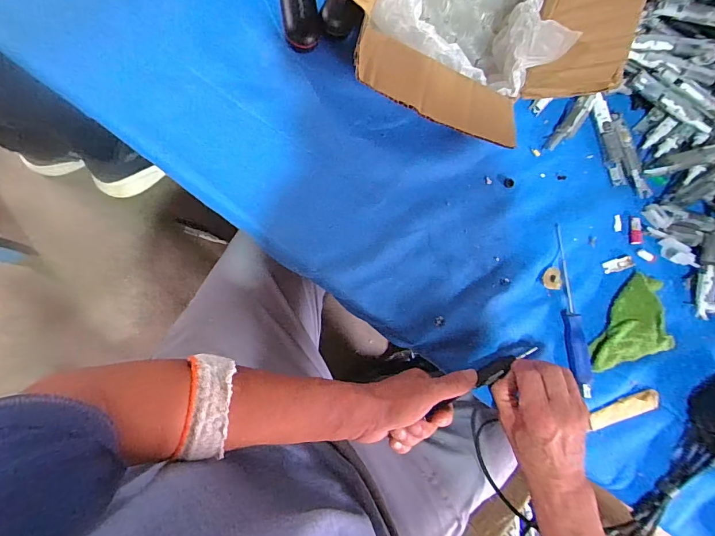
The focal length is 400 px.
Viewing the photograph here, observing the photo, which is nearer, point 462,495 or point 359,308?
point 359,308

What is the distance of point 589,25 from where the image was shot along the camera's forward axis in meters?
0.342

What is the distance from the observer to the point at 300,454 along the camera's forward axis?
1.369 ft

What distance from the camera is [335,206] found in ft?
1.378

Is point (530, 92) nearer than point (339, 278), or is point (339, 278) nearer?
point (530, 92)

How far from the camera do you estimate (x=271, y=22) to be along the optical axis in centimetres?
42.3

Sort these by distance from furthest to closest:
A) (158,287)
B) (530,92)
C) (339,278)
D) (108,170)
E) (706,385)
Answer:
(158,287) > (108,170) > (706,385) > (339,278) > (530,92)

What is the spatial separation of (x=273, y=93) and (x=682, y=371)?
0.559m

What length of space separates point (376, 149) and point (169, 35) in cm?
24.1

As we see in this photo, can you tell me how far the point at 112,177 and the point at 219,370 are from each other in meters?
0.565

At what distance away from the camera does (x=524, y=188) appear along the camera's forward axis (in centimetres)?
46.0

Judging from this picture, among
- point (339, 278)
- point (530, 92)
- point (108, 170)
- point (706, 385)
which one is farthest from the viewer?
point (108, 170)

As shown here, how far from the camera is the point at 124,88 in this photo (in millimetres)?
398

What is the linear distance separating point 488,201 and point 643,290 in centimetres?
20.4

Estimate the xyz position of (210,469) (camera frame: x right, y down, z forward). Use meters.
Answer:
(-0.119, 0.162, 0.324)

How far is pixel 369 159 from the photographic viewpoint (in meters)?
0.430

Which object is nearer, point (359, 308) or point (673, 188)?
point (359, 308)

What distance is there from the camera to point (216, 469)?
33.0cm

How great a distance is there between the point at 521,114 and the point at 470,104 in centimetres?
17.8

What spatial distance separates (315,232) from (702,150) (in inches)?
18.24

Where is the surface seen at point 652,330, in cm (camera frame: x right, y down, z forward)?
(32.4, 6.8, 44.1)

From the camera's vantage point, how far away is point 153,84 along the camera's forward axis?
15.85 inches

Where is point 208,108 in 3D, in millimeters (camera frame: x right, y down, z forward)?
(-151, -161, 406)
